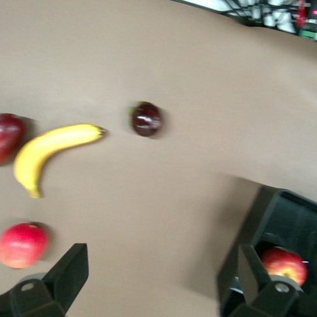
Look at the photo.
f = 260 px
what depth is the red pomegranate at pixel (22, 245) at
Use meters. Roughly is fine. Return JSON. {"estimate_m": 0.45}
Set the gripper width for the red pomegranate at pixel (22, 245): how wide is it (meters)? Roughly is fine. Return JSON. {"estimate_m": 0.08}
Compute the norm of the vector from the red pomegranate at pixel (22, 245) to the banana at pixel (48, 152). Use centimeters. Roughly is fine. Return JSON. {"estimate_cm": 17}
